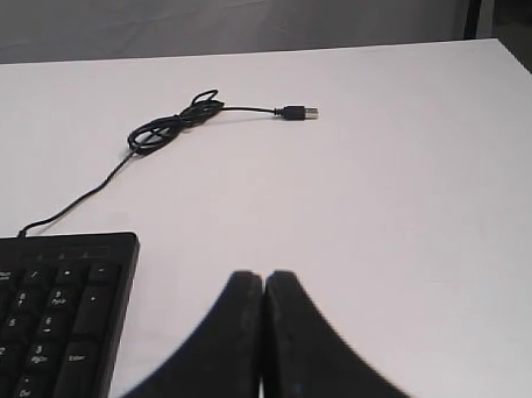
Q1. Is the keyboard near (0, 321) less than 0.4m away from the gripper tips or not? Return a boolean.
A1. true

